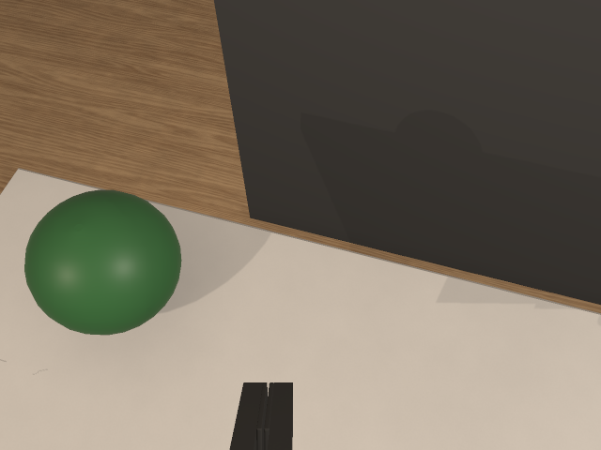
### How far into the scene is the ball at (x=102, y=262), counting from the camera? Round it.
21 cm.

### How far does the spot at (x=345, y=232) lie from the point of view of this shot? Round it.
101 cm.

### quick q: the spot at (x=576, y=284) under 70 cm from the cam?
No.

### Between the spot at (x=75, y=307) and the spot at (x=6, y=57), how much farther out is the latter? Round it.
110 cm.

### For my depth test, please say which of the spot at (x=122, y=64) and the spot at (x=588, y=115) is the farther object.
The spot at (x=122, y=64).

